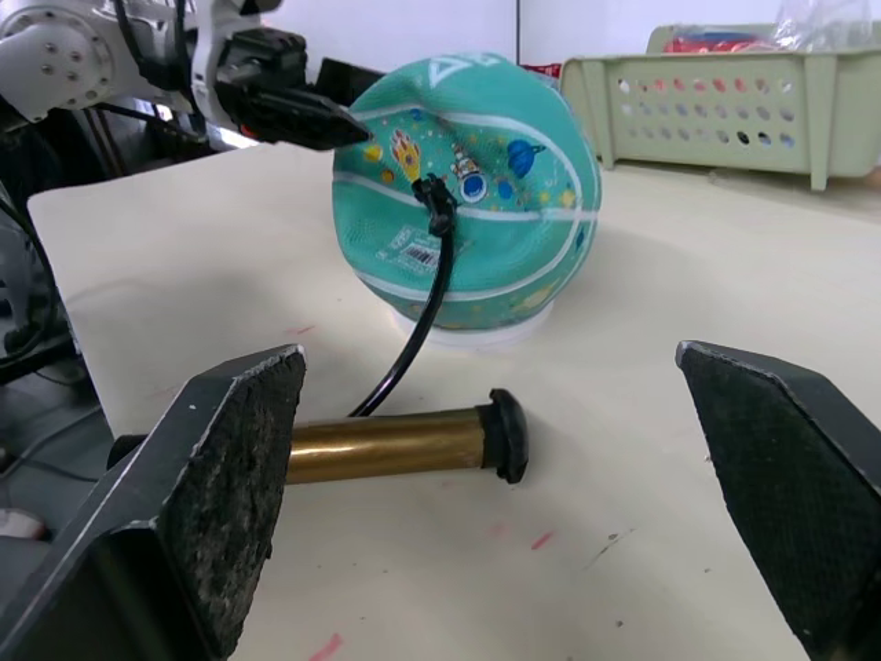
Query: How wide does the ball near (468, 207) measure, in cm?
Result: 16.4
Query: From the camera, how far is the ball near (468, 207), in cm?
Result: 30.1
Query: What depth does the camera see the hand pump near (387, 444) at, in cm?
Result: 25.3
